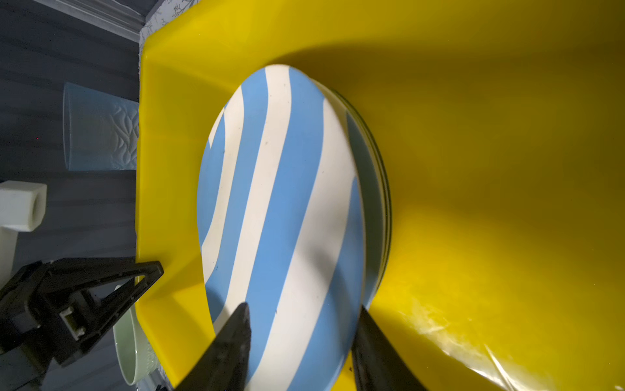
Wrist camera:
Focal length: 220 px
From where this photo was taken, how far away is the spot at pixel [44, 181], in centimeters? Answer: 45.1 cm.
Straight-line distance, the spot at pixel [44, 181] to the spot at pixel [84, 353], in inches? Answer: 18.4 in.
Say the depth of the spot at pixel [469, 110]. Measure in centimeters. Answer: 11.9 cm.
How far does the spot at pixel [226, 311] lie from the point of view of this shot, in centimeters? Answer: 14.9 cm.
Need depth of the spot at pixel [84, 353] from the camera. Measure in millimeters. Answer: 180 mm.
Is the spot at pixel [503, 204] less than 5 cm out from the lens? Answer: No.
